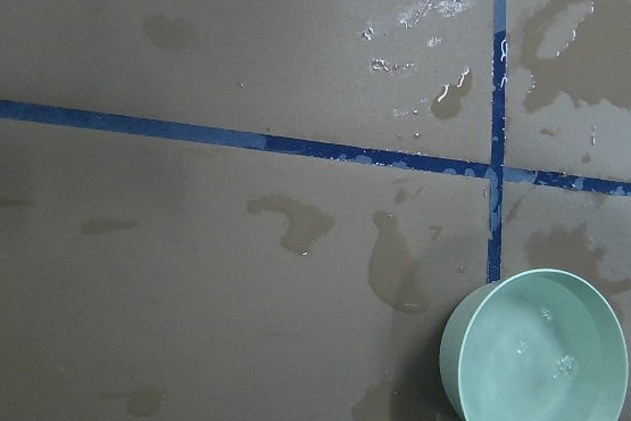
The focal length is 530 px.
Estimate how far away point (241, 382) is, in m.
0.30
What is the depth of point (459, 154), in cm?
35.8
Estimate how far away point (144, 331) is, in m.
0.29
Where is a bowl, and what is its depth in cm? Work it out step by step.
Pixel: (533, 364)
Endpoints: (440, 367), (628, 367)
Span in pixels = 628 - 440 = 188 px
True span ≈ 12.0 cm
Distance from the camera = focal length × true span / span in pixels = 530 × 12.0 / 188 = 33.8 cm
